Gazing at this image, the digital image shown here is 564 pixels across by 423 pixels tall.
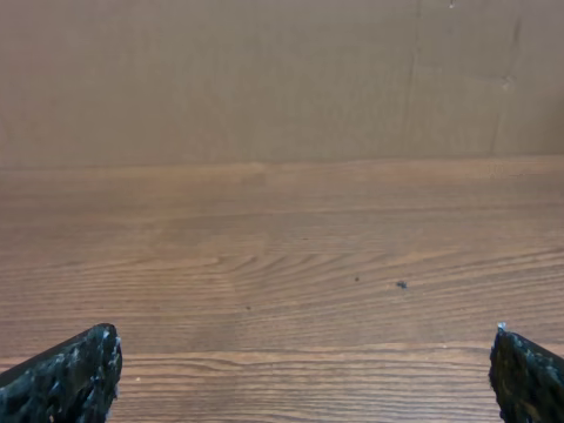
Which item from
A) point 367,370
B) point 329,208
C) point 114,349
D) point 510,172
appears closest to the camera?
point 114,349

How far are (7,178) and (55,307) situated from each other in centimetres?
38.3

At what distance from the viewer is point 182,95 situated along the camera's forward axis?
1.945ft

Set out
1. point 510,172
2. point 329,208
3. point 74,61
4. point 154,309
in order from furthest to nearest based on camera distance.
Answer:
1. point 74,61
2. point 510,172
3. point 329,208
4. point 154,309

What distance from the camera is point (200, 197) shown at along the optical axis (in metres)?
0.534

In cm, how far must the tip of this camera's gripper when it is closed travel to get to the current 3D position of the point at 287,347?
21.9

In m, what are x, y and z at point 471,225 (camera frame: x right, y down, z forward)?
(0.223, 0.016, 0.431)

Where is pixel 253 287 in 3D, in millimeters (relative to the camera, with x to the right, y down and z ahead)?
(-27, 72, 368)

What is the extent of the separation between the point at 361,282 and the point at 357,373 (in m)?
0.101

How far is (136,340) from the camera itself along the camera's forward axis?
32.1cm

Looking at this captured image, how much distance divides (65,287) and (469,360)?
0.371 meters

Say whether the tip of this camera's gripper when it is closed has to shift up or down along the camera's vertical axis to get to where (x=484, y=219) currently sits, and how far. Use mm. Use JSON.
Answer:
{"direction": "up", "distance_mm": 25}

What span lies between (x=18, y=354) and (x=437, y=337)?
0.335 metres

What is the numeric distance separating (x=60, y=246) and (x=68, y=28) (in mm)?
320

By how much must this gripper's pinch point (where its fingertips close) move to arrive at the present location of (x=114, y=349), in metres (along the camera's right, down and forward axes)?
(-0.047, 0.000, 0.001)

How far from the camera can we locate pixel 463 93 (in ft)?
1.843

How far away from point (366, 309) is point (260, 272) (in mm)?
113

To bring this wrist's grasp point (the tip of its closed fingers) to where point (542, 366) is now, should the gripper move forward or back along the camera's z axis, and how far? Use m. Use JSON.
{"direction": "back", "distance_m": 0.023}

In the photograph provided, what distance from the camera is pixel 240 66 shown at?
56.6 cm

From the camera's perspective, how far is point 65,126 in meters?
0.629

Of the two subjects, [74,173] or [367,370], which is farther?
[74,173]

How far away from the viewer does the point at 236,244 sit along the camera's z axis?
431 mm

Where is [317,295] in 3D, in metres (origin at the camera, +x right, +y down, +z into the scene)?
(0.034, 0.077, 0.351)

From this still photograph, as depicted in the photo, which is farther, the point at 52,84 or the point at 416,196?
the point at 52,84

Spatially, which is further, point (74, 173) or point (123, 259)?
point (74, 173)

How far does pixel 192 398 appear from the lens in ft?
0.888

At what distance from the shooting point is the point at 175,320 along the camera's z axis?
13.28 inches
